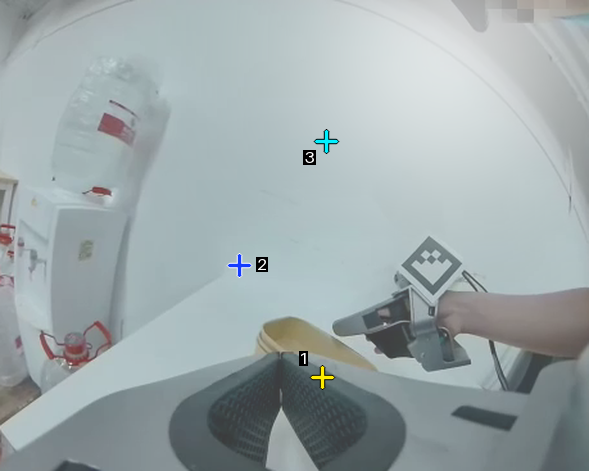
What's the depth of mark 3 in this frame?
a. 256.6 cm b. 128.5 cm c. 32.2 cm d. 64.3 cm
d
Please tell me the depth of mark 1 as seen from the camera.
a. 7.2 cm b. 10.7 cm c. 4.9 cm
a
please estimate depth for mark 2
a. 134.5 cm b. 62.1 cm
b
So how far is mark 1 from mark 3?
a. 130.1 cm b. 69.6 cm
b
